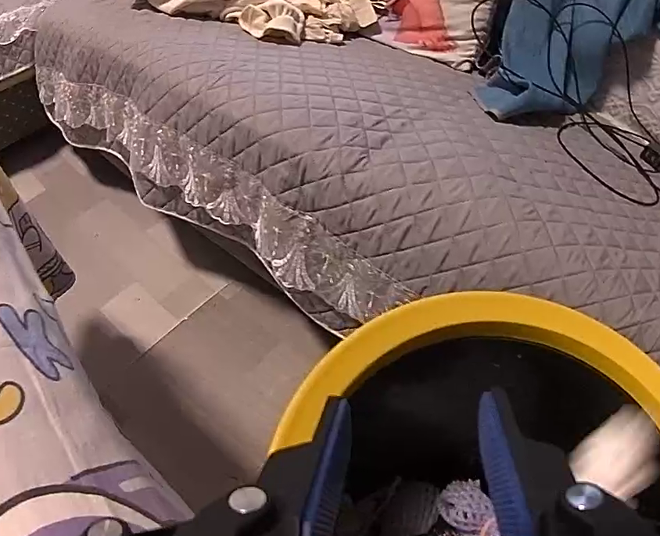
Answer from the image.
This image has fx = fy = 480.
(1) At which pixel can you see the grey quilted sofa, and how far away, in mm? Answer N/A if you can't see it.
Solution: [413, 166], 559mm
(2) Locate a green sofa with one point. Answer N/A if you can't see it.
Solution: N/A
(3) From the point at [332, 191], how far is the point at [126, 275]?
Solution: 573mm
